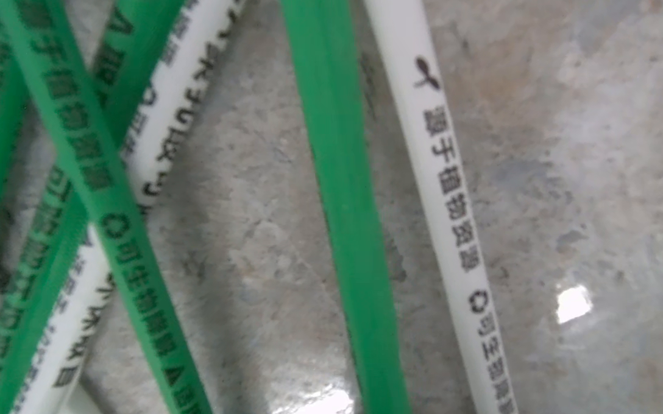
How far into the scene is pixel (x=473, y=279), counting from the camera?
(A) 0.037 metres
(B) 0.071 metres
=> B
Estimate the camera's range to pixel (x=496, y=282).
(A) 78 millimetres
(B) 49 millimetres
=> A
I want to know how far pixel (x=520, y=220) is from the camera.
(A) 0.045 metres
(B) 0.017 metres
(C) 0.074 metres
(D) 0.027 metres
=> C
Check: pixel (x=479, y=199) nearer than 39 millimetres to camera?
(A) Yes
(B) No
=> B
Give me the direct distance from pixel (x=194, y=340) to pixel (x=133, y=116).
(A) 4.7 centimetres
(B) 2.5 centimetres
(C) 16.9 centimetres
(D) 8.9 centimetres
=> A
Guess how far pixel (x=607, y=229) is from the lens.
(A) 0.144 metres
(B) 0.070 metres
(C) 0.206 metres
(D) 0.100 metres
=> B
